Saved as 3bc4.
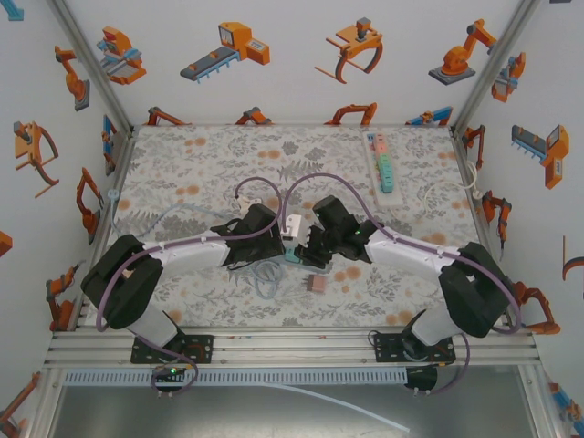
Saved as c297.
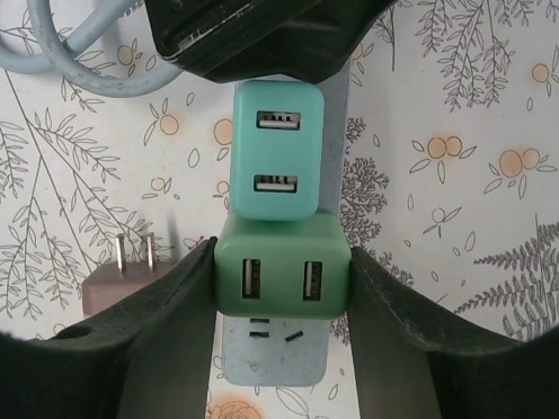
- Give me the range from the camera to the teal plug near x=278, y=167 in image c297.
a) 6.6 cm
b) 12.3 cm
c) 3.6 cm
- b)
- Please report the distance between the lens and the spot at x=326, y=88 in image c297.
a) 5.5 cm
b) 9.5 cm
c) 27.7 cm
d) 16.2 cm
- d)
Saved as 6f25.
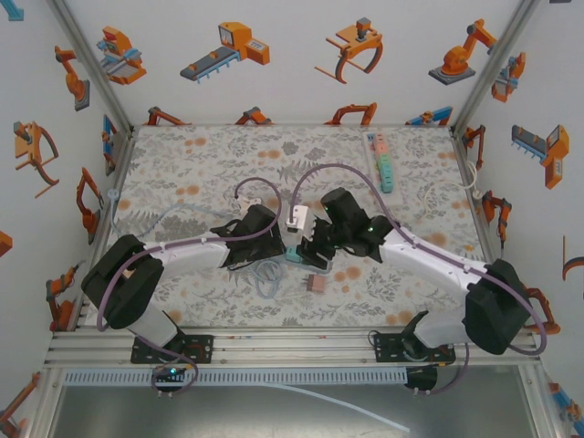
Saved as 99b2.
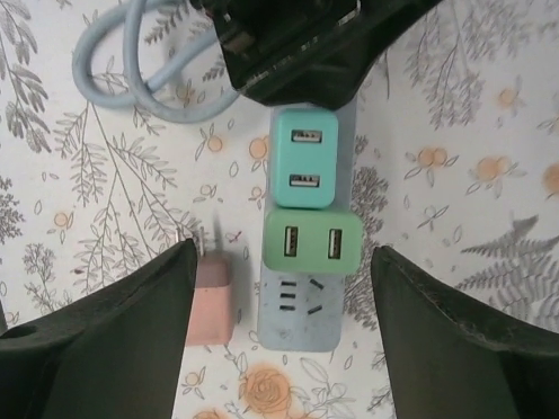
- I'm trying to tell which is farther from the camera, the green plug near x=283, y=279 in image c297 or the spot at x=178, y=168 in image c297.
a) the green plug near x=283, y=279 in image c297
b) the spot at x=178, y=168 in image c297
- b)
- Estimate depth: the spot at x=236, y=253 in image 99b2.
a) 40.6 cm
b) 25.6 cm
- b)
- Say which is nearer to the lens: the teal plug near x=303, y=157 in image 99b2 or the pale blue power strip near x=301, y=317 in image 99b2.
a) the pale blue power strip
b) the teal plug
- b)
